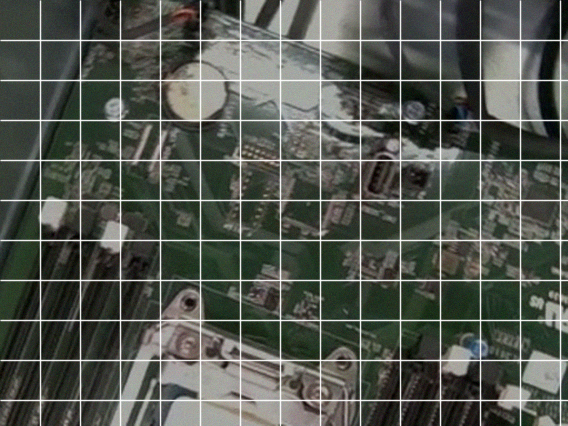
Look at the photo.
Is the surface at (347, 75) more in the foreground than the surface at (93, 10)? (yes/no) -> no
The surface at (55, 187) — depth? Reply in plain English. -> In this image, the depth of the surface at (55, 187) is roughly 0.207m.
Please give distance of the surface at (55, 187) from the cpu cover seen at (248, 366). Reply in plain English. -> The estimated distance from the cpu cover seen at (248, 366) to the surface at (55, 187) is 0.088m.
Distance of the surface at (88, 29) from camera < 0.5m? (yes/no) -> yes
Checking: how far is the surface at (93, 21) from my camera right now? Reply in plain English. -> The camera is separated from the surface at (93, 21) by 0.210m.
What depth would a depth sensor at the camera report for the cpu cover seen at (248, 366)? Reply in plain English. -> The cpu cover seen at (248, 366) appears at a camera distance of 0.205m.
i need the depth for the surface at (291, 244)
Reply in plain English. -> The camera is separated from the surface at (291, 244) by 0.216m.
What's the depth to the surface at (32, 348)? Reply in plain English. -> Looking through the camera, the surface at (32, 348) is about 0.199m away.
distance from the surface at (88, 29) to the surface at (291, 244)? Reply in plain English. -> The straight-line distance between the surface at (88, 29) and the surface at (291, 244) is 0.099m.
